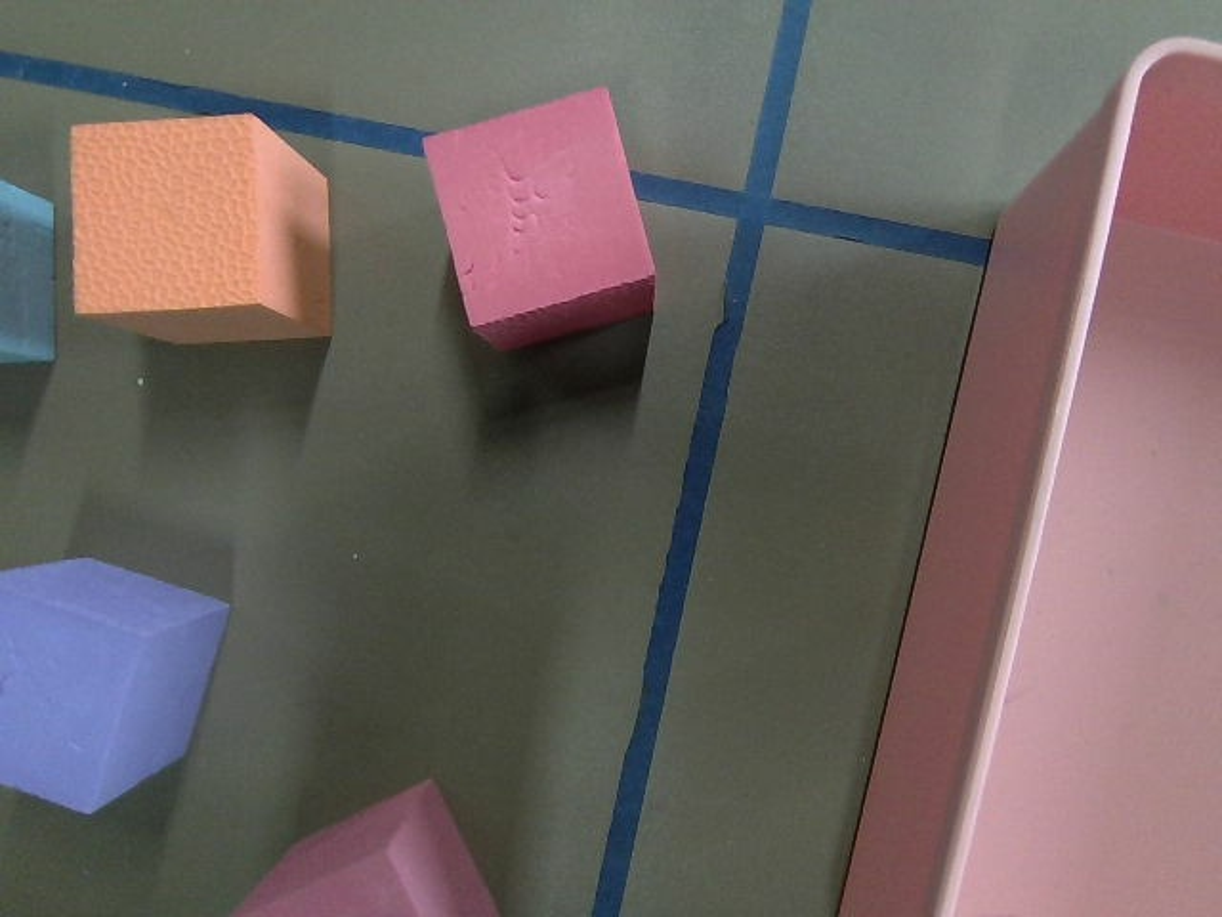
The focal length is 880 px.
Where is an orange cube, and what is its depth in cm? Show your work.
Pixel: (201, 224)
Opposite edges: (73, 233), (327, 226)
Span in the image = sqrt((327 - 73)**2 + (233 - 226)**2) = 254 px
Actual span ~ 8.1 cm
Distance = focal length * actual span / span in the image = 880 * 8.1 / 254 = 28.1 cm
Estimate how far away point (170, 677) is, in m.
0.30
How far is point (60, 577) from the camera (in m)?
0.30
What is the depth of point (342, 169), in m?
0.33
